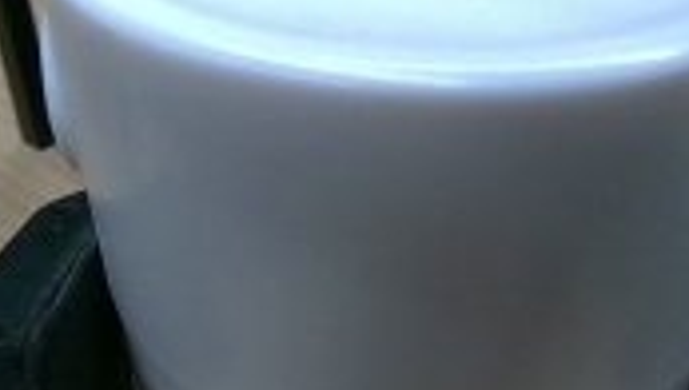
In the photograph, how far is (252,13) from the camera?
0.044 m

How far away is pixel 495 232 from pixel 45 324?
41 mm

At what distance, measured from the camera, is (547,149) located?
4.2 cm

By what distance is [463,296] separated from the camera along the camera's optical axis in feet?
0.159

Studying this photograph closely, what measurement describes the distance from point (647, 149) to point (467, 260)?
0.42 inches

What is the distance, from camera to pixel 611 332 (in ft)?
0.175

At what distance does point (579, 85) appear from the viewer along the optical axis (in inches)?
1.60

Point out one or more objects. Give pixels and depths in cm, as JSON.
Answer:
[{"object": "jar", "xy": [436, 161], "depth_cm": 4.2}]

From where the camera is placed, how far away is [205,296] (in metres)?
0.054

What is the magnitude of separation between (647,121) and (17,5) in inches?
9.97

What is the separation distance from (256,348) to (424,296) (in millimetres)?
13

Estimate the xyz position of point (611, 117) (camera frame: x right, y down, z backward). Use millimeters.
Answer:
(13, -4, -42)

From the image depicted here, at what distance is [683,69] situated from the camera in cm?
4.2

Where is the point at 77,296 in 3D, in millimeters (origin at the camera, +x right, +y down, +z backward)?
(-24, 9, -76)

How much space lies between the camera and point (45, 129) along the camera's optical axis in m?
0.288
